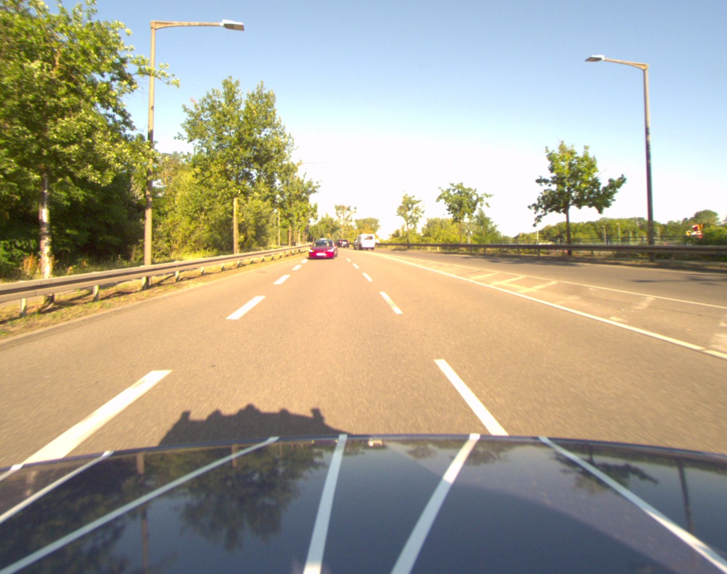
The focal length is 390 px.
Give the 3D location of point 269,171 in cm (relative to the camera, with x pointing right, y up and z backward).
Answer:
(-487, 596, -1927)

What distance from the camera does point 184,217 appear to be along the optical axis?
97.2 ft

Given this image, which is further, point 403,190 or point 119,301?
point 403,190

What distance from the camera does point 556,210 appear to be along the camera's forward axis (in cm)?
2271

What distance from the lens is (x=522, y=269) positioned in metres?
17.7

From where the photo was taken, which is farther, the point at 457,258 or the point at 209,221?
the point at 209,221

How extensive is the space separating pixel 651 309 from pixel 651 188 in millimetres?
10941

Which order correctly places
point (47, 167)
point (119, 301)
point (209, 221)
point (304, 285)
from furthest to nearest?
point (209, 221) > point (304, 285) > point (119, 301) > point (47, 167)

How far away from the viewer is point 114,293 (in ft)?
37.1

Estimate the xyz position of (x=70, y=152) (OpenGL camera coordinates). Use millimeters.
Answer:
(-6196, 2831, -7626)

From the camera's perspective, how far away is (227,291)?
12.7 m

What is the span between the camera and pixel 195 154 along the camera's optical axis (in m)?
19.0

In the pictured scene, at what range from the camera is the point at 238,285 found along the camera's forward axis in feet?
46.7

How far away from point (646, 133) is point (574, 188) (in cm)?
457

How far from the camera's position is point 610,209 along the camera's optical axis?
65.2ft

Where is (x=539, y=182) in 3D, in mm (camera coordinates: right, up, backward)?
(10136, 6094, -22521)

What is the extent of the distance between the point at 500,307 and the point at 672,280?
7555 mm

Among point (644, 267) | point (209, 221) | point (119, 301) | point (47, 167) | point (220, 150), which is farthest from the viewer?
point (209, 221)

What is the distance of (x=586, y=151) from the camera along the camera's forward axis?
20781mm

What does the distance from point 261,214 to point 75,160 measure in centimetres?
3207

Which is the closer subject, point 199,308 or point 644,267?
point 199,308

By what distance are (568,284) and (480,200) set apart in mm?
22006

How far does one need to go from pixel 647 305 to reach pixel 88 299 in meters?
13.7
